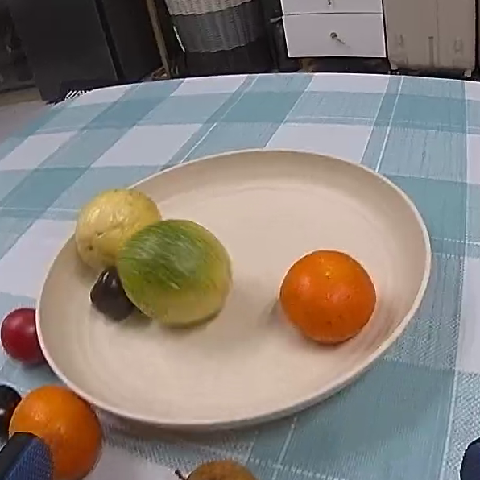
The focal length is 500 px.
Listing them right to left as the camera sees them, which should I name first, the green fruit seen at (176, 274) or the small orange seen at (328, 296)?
The small orange
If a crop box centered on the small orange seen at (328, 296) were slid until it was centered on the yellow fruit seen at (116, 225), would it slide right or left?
Left
